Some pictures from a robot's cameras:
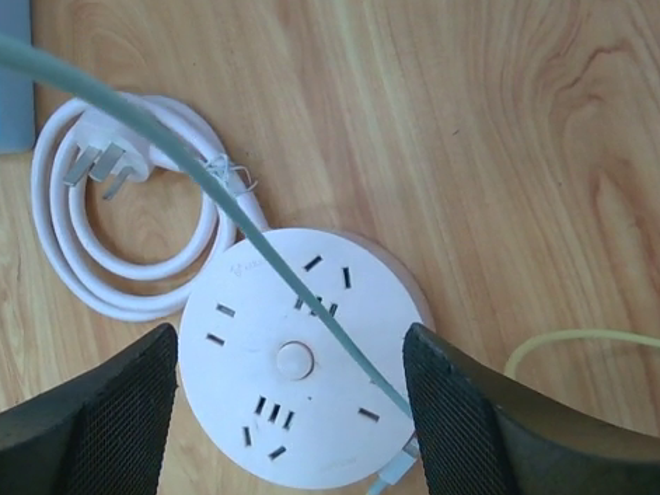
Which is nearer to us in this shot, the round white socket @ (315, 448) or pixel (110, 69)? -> the round white socket @ (315, 448)
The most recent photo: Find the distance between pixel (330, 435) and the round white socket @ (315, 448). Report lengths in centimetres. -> 0.8 cm
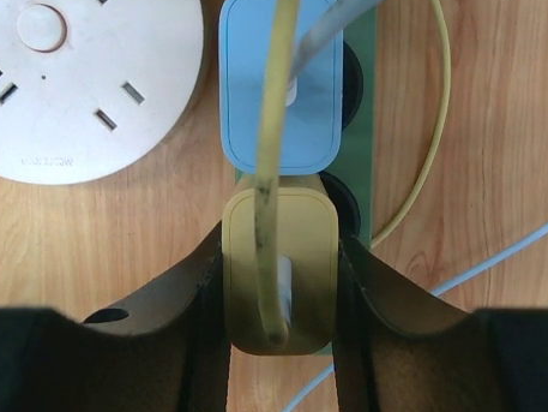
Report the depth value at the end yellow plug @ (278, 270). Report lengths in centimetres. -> 10.7 cm
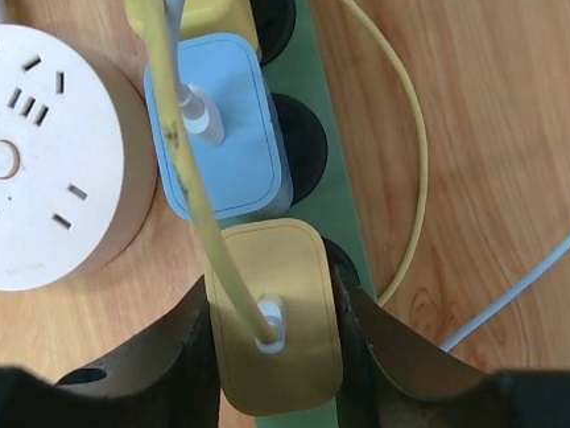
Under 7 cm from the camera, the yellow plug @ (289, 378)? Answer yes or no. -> no
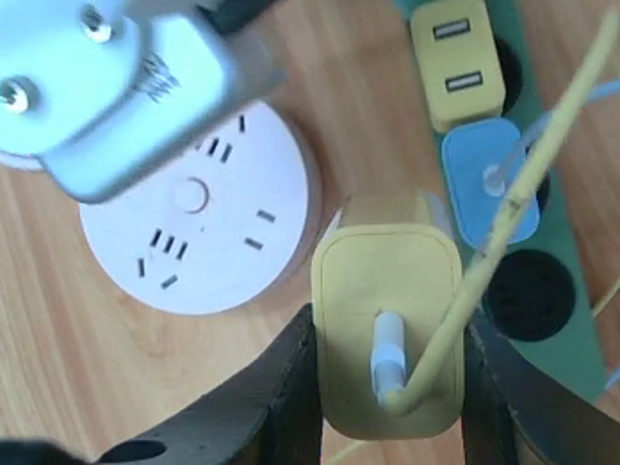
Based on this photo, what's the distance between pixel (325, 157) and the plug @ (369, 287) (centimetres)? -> 19.5 cm
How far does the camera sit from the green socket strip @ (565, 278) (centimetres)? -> 26.2 cm
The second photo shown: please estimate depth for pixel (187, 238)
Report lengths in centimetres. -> 19.1 cm
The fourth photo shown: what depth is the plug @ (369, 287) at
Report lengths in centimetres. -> 12.3 cm
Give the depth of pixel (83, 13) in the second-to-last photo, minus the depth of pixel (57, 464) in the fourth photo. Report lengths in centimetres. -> 16.8 cm
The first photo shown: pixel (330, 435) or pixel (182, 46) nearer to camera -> pixel (330, 435)
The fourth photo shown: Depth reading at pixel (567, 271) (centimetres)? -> 26.2 cm
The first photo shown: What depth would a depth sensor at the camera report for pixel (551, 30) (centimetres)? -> 20.4 cm
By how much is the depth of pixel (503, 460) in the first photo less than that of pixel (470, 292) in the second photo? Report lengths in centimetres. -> 12.5 cm
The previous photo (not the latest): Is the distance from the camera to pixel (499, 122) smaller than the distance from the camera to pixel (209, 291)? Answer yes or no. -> no
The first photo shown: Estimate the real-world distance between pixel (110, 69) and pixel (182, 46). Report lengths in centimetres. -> 3.9 cm
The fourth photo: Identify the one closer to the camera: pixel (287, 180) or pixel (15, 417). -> pixel (287, 180)
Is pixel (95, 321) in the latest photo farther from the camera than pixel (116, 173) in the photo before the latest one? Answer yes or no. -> yes
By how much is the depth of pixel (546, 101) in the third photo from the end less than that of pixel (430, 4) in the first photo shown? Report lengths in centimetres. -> 2.9 cm
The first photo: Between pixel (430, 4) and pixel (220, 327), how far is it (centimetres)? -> 14.9 cm
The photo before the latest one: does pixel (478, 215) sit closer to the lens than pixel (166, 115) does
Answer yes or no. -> no
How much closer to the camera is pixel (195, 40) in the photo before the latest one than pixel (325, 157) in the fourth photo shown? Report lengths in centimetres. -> 19.8 cm
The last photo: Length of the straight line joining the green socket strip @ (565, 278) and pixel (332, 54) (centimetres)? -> 14.2 cm
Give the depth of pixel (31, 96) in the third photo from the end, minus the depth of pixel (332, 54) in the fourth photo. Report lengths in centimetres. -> -16.6 cm
